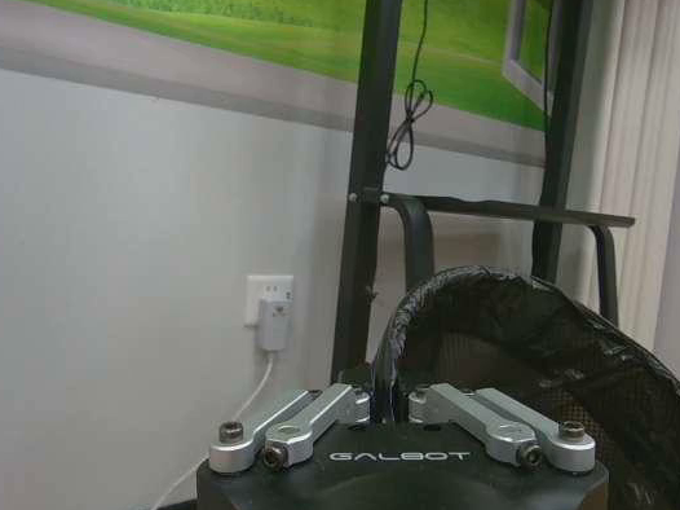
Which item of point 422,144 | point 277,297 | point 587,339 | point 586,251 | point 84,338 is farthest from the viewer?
point 586,251

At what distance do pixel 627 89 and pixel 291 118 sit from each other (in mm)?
785

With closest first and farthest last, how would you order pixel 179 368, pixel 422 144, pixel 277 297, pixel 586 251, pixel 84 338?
pixel 84 338, pixel 179 368, pixel 277 297, pixel 422 144, pixel 586 251

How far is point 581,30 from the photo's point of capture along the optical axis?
1030 mm

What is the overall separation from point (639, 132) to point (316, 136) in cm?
80.1

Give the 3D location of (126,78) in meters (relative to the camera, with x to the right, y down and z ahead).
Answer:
(-0.290, -0.240, 0.700)

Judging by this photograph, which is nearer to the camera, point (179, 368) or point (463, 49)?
point (179, 368)

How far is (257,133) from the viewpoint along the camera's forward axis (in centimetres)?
81.4

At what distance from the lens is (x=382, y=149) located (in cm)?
76.6

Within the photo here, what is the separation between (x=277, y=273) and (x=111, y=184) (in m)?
0.291

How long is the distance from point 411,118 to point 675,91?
88.9 cm

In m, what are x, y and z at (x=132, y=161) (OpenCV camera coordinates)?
(-0.289, -0.131, 0.719)

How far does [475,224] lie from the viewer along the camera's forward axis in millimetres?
1109

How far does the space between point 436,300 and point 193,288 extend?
58.7 centimetres

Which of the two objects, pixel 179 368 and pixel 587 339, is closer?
pixel 587 339

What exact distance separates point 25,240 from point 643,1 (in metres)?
1.286

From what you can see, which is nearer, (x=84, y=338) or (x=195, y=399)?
(x=84, y=338)

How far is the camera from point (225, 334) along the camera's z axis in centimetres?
83.1

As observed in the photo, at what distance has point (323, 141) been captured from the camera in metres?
0.880

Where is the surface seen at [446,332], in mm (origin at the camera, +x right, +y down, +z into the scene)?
(63, 45, 296)

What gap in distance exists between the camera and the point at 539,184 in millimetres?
1220

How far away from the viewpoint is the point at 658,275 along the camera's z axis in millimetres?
1286

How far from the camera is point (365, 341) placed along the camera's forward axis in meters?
0.803
